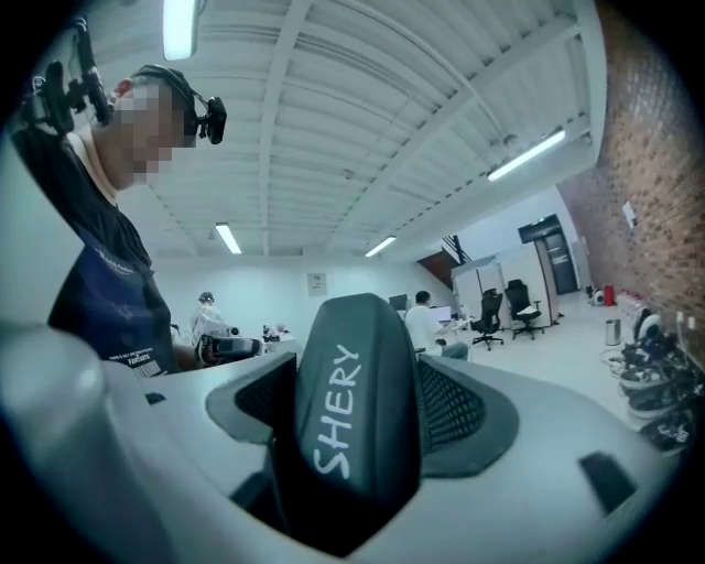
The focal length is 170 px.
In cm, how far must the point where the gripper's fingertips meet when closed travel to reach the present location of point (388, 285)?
511.4

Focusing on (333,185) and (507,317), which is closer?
(333,185)

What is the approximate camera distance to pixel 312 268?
429.5 cm

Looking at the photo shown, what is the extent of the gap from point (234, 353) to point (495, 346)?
12.539ft

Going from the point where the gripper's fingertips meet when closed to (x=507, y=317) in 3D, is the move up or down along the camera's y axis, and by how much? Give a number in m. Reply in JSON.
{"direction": "down", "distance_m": 0.875}

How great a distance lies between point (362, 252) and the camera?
198.08 inches

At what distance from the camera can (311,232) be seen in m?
3.650

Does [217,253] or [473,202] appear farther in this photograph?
[217,253]

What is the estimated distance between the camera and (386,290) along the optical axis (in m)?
5.041

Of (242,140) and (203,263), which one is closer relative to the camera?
(242,140)

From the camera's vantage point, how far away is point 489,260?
3.393m

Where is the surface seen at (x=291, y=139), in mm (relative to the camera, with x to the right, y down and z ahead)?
(-675, -1469, 1396)

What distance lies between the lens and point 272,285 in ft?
12.658

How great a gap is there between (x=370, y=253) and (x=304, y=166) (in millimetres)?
2693

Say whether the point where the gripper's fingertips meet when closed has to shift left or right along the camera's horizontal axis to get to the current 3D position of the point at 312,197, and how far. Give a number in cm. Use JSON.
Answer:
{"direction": "left", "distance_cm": 67.4}

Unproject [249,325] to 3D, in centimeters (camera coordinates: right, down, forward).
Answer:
(-246.9, 111.4, 343.3)

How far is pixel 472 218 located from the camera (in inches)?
108.16

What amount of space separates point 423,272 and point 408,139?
486.7 cm

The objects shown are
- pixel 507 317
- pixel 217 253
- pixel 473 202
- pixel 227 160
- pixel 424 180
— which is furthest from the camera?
pixel 217 253

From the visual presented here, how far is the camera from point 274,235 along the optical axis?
340.5cm

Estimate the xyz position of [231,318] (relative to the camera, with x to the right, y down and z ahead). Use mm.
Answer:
(-2861, 953, 3291)

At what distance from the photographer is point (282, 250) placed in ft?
13.738

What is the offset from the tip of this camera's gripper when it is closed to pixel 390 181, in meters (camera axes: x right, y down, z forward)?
(0.486, -1.368, 1.943)

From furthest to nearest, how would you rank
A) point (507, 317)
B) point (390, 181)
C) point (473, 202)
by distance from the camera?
point (507, 317)
point (473, 202)
point (390, 181)

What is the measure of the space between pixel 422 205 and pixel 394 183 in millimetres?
999

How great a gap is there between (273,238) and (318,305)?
6.403 ft

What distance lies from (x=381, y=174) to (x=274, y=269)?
129.46 inches
